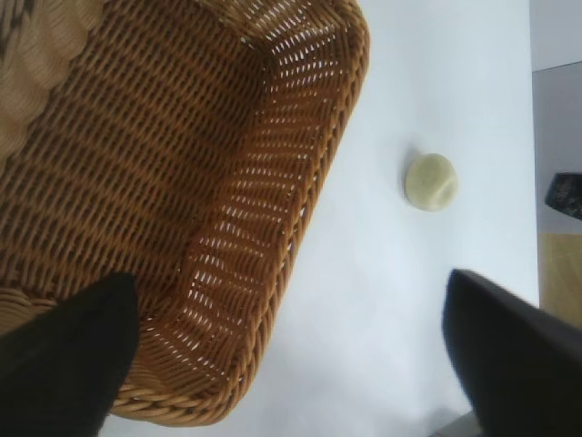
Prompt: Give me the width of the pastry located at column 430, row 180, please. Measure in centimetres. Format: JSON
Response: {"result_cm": 5.4}

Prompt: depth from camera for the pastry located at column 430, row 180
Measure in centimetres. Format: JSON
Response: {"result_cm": 49.3}

